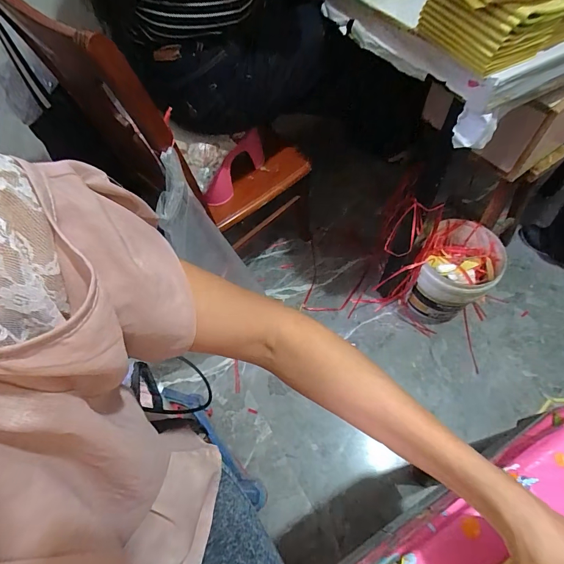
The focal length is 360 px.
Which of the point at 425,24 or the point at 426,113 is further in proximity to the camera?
the point at 426,113

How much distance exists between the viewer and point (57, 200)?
6.68 inches

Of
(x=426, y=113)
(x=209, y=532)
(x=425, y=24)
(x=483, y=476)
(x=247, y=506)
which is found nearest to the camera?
(x=483, y=476)

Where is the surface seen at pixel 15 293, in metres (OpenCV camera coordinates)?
(-0.116, 0.005, 0.155)

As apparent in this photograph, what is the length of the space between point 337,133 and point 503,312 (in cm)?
83.4

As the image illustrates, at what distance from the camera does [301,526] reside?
3.281 ft

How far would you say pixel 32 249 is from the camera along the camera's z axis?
0.528 feet

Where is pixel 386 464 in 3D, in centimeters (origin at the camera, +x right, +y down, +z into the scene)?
(30.1, 52.4, 102.5)

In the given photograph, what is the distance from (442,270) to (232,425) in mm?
805

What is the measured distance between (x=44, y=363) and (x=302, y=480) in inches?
40.71

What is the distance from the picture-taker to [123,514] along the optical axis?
31.6cm

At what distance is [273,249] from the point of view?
137.0 cm

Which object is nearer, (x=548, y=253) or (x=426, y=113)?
(x=426, y=113)

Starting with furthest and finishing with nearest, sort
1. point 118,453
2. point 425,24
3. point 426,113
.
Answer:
point 426,113, point 425,24, point 118,453

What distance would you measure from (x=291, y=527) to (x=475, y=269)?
91.6 centimetres

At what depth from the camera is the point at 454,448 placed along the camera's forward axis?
0.269 meters

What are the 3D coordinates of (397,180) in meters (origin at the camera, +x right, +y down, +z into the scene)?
(0.405, -0.358, 1.256)

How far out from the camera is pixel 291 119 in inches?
44.69

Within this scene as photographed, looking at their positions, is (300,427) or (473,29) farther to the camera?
(300,427)

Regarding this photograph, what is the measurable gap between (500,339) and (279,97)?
1043mm

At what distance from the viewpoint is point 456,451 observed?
0.877ft

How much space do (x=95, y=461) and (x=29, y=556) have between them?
56 mm

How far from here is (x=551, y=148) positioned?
896mm
